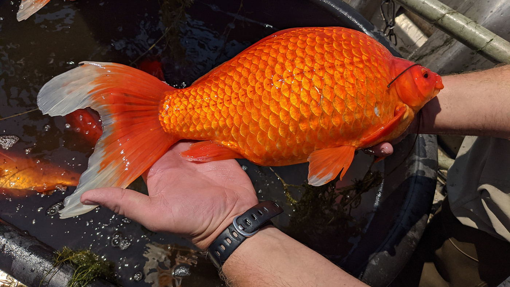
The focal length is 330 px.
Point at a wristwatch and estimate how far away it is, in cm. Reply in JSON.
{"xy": [242, 230], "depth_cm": 27.1}
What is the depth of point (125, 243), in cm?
37.5
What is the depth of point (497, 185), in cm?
30.5
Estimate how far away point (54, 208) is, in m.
0.362
